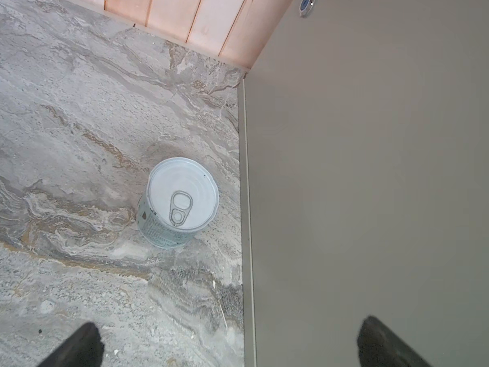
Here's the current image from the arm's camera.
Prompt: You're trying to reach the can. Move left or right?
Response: left

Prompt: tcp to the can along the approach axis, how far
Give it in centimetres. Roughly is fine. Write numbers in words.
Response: seventeen centimetres

